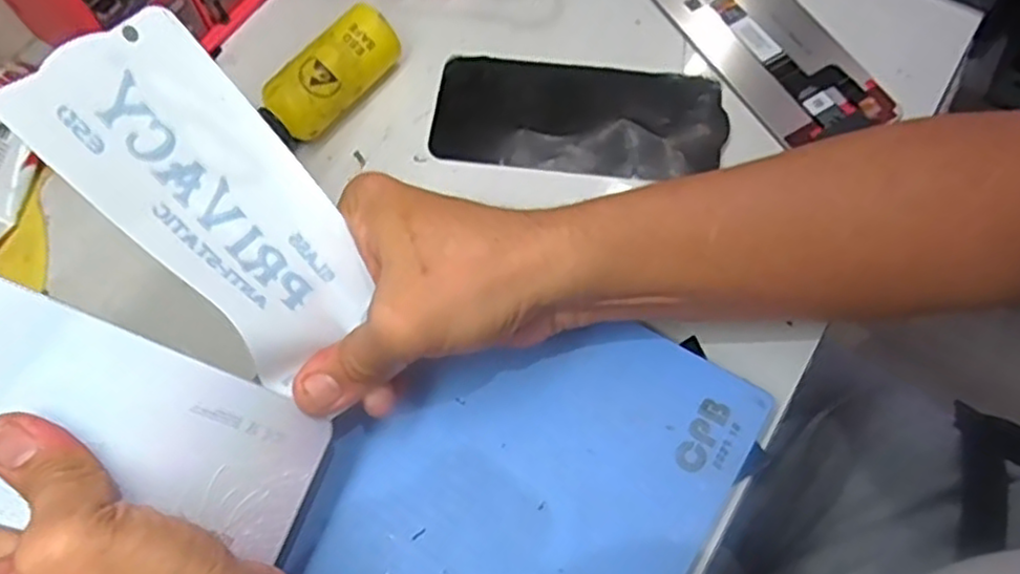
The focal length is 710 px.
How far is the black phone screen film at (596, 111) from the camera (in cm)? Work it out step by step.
Opposite edges: (435, 107), (729, 133)
Physical size ≈ 16.6 cm
Apparent size = √((729 − 435)² + (133 − 107)²) = 295 px
Distance = focal length × physical size ÷ apparent size = 710 × 16.6 ÷ 295 = 40.0 cm
